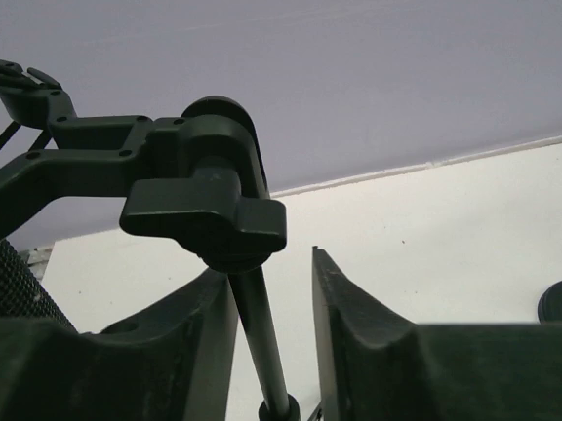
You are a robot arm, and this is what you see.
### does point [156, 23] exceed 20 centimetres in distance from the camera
yes

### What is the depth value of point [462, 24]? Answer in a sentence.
Looking through the camera, point [462, 24] is about 47.5 centimetres away.

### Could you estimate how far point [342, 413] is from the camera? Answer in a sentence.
From the lens, point [342, 413] is about 6.6 centimetres away.

